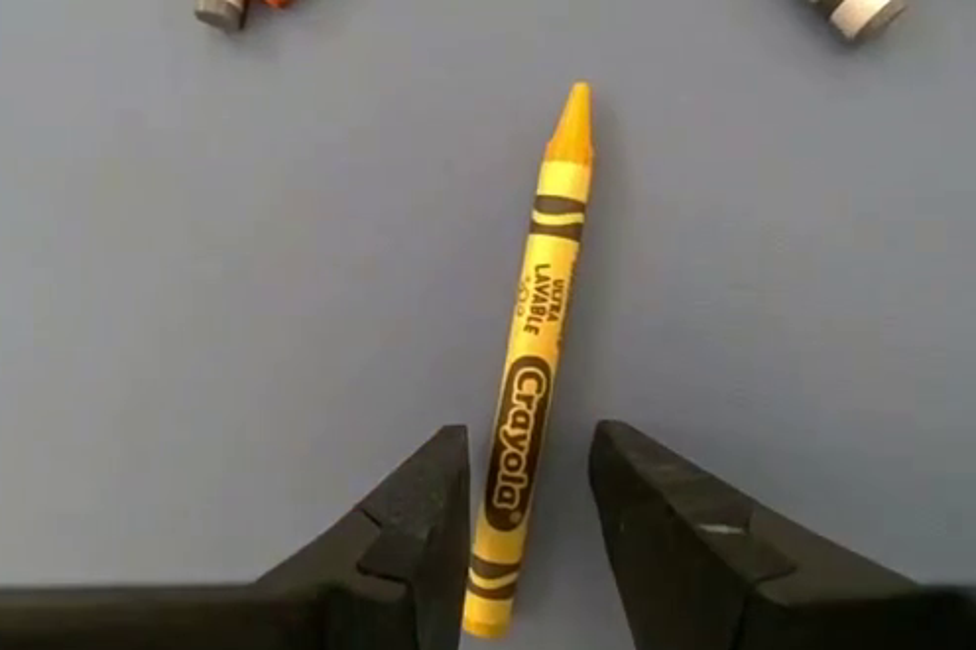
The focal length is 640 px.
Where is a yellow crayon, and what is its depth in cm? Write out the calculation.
Position in the image: (528, 377)
Edges: (482, 637), (582, 83)
Apparent size = sqrt((582 - 482)**2 + (637 - 83)**2) = 563 px
Physical size ~ 9.2 cm
Distance = focal length * physical size / apparent size = 640 * 9.2 / 563 = 10.5 cm
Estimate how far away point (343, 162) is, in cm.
11.6
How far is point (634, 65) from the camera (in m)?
0.10
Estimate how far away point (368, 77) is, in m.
0.11
